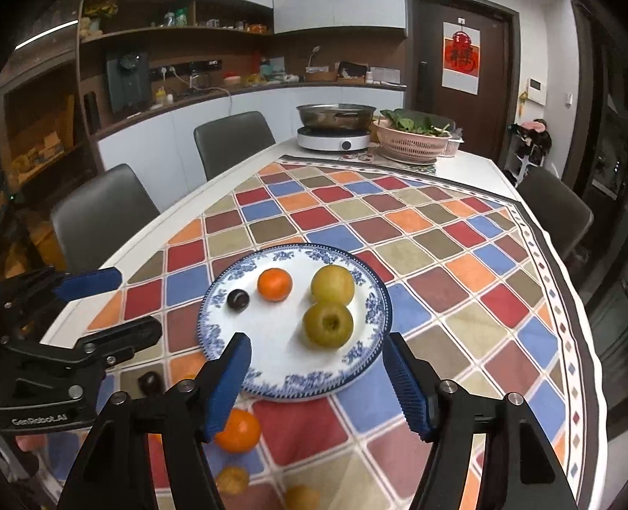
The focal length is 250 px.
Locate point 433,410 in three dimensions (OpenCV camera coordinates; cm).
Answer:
(3.9, 5.0, 6.3)

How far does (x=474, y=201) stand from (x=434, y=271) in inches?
12.51

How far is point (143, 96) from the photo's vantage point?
918 millimetres

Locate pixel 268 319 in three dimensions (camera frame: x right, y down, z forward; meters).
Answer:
(-0.050, 0.070, 0.266)

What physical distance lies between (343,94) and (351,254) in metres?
1.753

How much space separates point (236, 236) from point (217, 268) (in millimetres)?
79

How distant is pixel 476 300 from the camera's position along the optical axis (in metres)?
0.274

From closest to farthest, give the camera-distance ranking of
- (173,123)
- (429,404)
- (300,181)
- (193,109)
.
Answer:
(429,404) → (300,181) → (173,123) → (193,109)

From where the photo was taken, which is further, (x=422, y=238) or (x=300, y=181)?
(x=300, y=181)

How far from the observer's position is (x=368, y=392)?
0.652ft

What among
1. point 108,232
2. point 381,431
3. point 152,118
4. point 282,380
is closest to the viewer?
point 381,431

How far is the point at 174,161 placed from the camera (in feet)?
3.156

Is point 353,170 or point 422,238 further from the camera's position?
point 353,170

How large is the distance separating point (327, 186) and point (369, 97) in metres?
1.469

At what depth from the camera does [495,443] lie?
0.157 feet

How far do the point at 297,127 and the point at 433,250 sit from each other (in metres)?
1.876

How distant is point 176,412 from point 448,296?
0.310m

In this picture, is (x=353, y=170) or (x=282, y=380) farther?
(x=353, y=170)

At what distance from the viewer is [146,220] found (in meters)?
0.721

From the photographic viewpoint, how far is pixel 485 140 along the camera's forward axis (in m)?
1.684

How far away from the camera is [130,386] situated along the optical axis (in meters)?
0.192

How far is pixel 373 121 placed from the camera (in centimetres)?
71.6

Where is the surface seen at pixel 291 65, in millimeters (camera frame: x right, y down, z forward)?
(-199, -1685, 1751)
